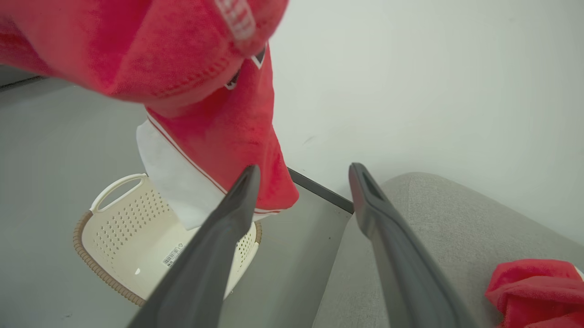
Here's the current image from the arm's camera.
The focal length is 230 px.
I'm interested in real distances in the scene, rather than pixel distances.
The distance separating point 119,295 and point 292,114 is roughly 56.1 centimeters.
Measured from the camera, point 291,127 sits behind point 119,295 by 21.1 centimeters.
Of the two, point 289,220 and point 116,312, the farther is point 289,220.
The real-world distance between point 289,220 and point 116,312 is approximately 43.2 centimeters.
